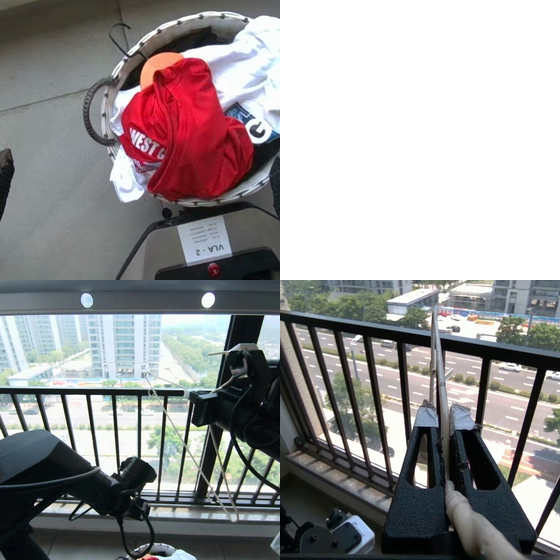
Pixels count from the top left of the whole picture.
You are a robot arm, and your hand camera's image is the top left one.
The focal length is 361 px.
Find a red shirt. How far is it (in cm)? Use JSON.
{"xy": [187, 135], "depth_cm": 61.6}
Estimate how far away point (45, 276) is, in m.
1.14
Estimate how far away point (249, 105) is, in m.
0.67
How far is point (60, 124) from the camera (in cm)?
108.5
